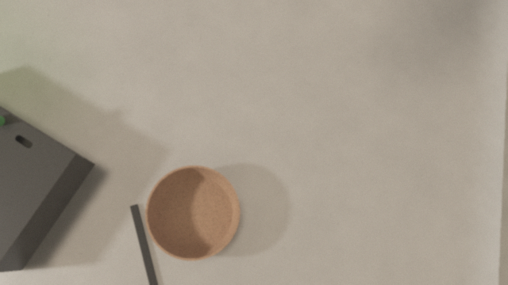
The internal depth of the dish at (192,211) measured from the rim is 0.030 m.
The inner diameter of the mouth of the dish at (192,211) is 0.104 m.
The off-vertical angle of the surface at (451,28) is 90 degrees.
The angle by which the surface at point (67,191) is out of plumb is 0 degrees.
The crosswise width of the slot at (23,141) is 0.008 m.
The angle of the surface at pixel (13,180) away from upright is 90 degrees.
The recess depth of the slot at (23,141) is 0.010 m.
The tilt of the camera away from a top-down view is 13 degrees.
